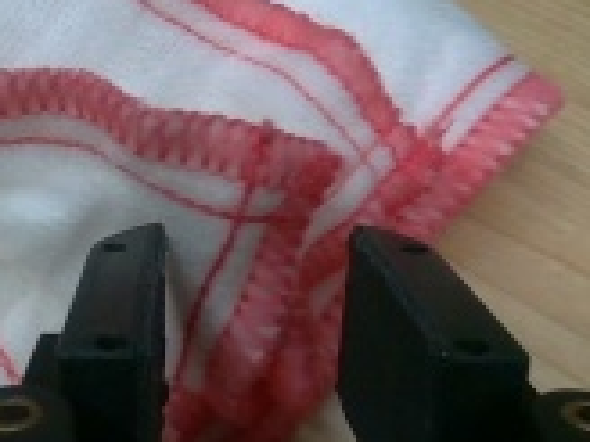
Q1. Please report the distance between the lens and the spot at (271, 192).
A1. about 9.4 centimetres

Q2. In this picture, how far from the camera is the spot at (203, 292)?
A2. about 9.9 centimetres

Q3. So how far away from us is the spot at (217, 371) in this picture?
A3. about 10.1 centimetres

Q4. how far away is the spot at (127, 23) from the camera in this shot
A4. about 11.9 centimetres

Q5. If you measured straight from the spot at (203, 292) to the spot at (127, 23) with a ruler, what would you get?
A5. about 4.6 centimetres

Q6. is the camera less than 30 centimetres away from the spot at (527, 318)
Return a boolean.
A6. true

